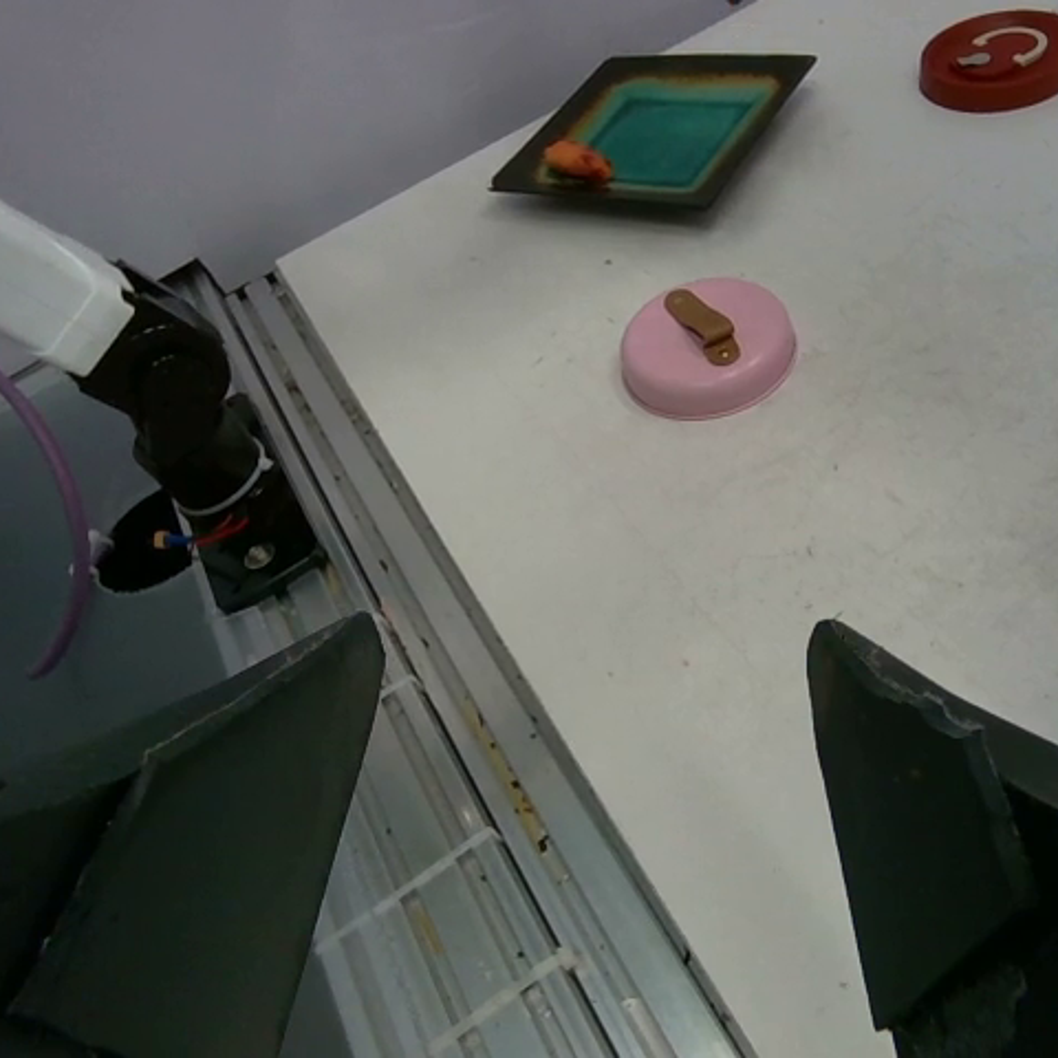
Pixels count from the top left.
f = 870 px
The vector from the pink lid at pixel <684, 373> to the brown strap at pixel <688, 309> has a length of 0.05 metres.
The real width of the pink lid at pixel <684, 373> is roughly 0.11 metres.
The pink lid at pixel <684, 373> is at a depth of 0.51 metres.
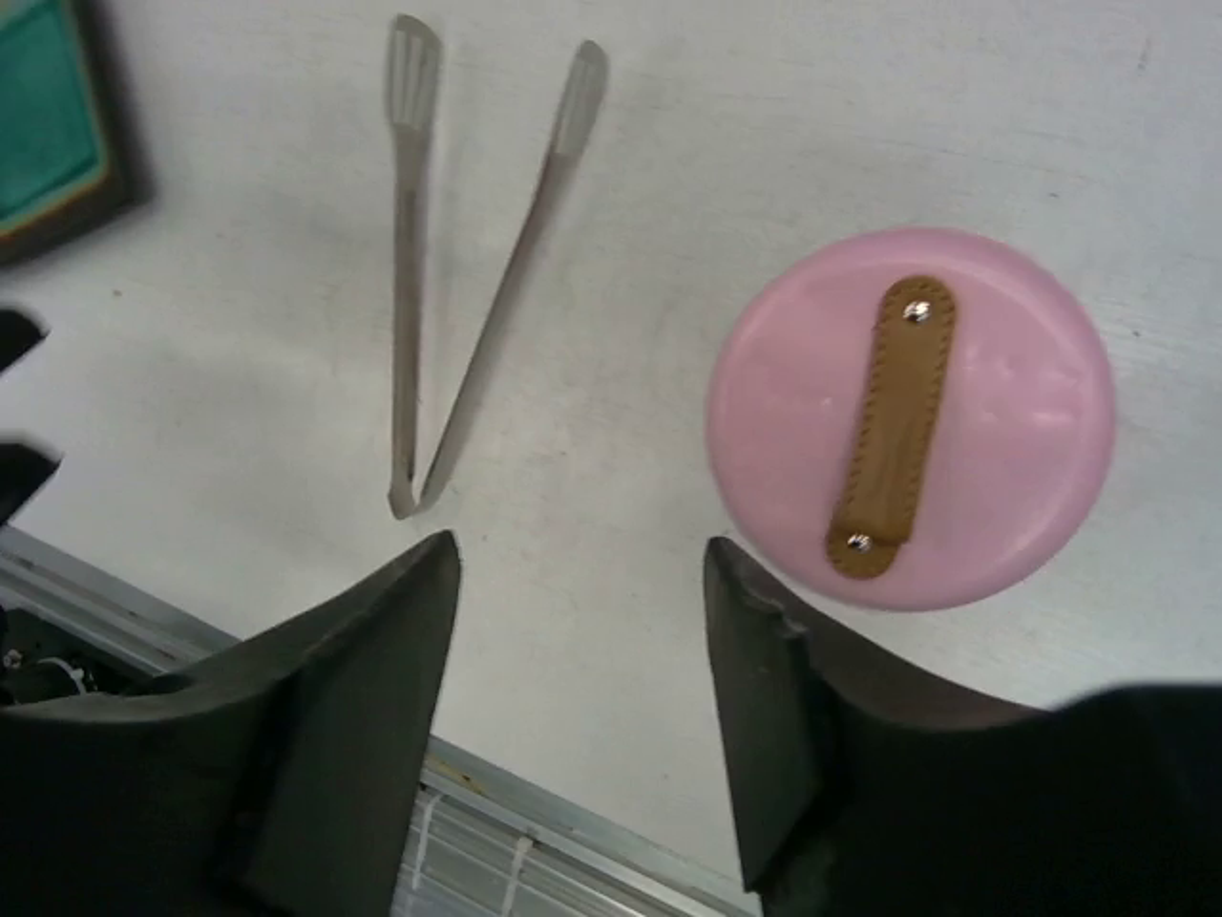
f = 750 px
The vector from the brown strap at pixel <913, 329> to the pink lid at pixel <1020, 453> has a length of 0.04 metres.
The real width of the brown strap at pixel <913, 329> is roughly 0.02 metres.
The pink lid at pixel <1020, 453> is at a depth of 0.19 metres.
